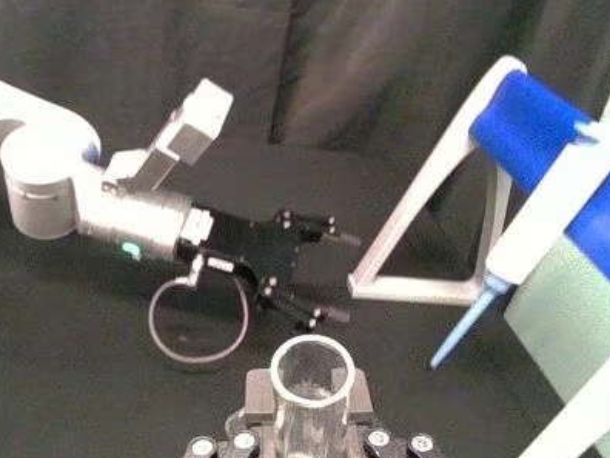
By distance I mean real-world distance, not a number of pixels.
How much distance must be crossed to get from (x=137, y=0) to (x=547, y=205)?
1.993 feet

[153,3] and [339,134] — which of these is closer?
[153,3]

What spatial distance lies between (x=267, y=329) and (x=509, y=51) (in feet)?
1.972

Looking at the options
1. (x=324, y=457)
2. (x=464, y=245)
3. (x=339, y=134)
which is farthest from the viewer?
(x=464, y=245)

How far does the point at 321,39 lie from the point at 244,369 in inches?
20.75

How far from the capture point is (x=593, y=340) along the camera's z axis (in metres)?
0.971

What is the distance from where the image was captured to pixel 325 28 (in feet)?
2.849

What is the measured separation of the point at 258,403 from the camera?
0.549ft

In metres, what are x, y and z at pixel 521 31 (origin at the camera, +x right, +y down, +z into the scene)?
(0.319, -0.293, 0.907)

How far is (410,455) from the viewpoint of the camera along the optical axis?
16.0 centimetres

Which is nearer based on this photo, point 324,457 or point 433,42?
point 324,457

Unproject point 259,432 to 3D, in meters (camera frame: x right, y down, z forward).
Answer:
(-0.012, 0.054, 0.163)

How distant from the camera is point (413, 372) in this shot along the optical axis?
596 millimetres

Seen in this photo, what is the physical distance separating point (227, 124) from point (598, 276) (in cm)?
61.4

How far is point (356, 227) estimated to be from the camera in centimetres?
79.4

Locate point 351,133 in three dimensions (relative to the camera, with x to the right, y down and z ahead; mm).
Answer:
(74, -153, 971)

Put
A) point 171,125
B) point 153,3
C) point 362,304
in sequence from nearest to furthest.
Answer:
point 171,125, point 362,304, point 153,3

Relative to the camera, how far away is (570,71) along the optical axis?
3.018ft

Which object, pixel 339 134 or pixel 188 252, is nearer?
pixel 188 252

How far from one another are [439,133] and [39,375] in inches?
28.38

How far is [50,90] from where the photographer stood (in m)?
0.842

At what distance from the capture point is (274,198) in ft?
2.671

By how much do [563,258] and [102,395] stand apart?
81.8 cm
